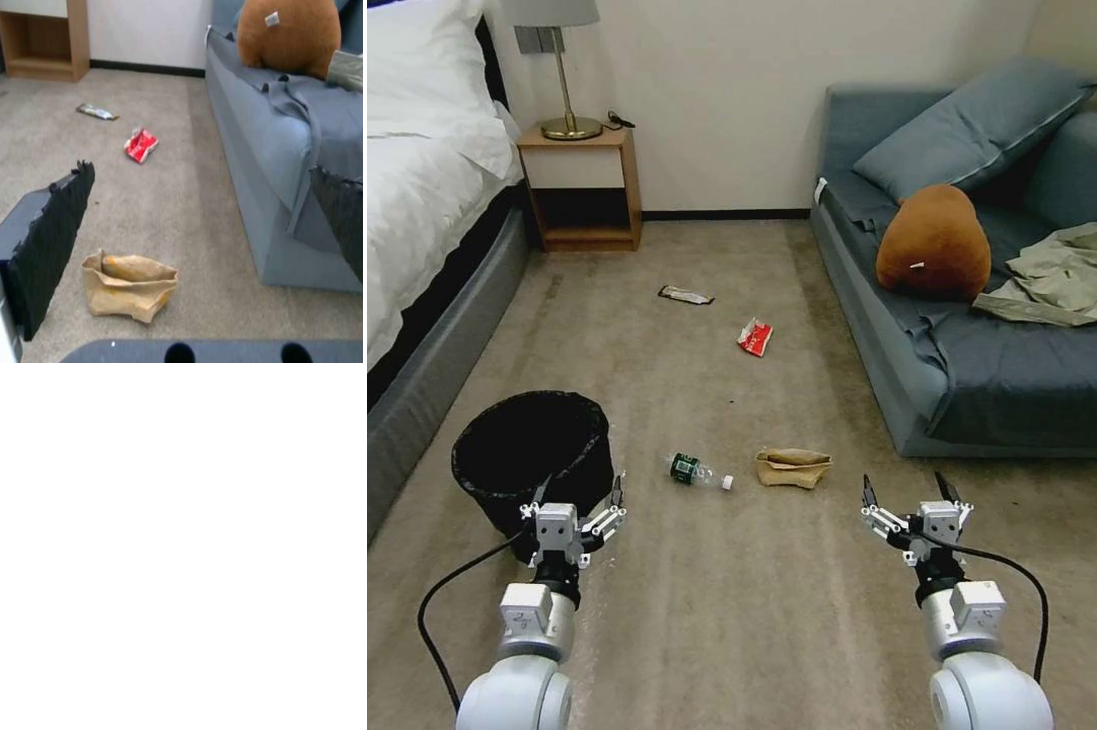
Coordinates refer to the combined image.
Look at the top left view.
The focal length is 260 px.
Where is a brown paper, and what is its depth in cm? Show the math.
Pixel: (129, 286)
Edge pixels: (83, 280), (172, 294)
Size in pixels = √((172 - 83)² + (294 - 280)²) = 90 px
Real size ≈ 17.8 cm
Distance = focal length · real size / size in pixels = 260 · 17.8 / 90 = 51.4 cm
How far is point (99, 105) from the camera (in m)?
1.34
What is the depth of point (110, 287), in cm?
52.4
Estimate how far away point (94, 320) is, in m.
0.51
